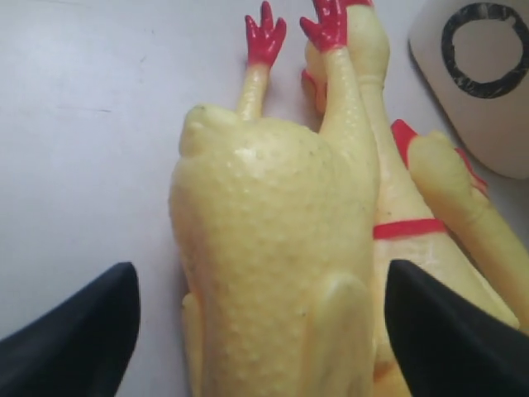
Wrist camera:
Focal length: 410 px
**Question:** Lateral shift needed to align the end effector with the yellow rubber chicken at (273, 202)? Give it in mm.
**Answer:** 4 millimeters right

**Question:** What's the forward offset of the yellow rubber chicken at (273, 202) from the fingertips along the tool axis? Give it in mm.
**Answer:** 16 millimeters

